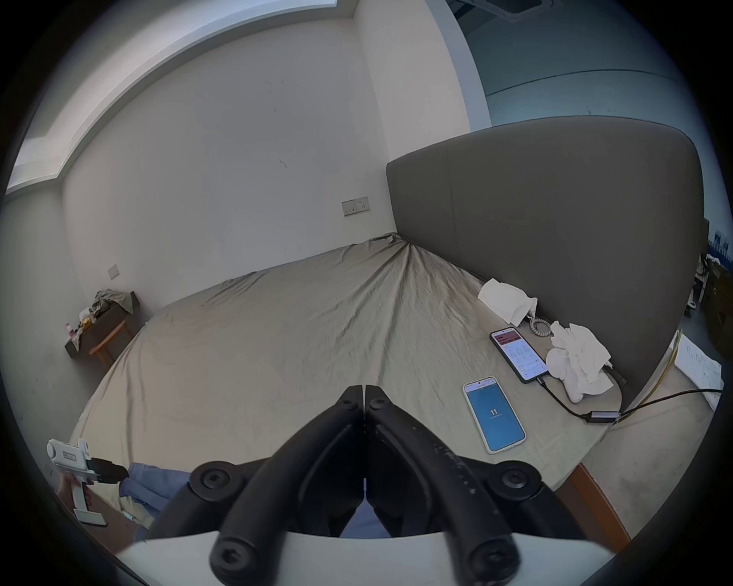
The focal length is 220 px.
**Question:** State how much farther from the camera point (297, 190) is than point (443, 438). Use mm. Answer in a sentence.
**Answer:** Point (297, 190) is farther by 938 millimetres.

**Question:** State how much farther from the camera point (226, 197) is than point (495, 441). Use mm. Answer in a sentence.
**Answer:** Point (226, 197) is farther by 869 millimetres.

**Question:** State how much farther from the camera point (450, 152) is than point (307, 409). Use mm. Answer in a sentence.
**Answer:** Point (450, 152) is farther by 202 millimetres.

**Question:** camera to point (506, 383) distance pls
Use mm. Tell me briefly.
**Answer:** Roughly 348 millimetres from the viewpoint.

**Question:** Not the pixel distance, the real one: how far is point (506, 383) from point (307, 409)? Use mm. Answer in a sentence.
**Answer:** I'd say 405 millimetres.

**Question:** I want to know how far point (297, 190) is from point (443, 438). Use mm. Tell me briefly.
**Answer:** Looks like 1413 millimetres.

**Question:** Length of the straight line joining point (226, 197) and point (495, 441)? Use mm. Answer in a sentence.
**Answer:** It's about 1656 millimetres.

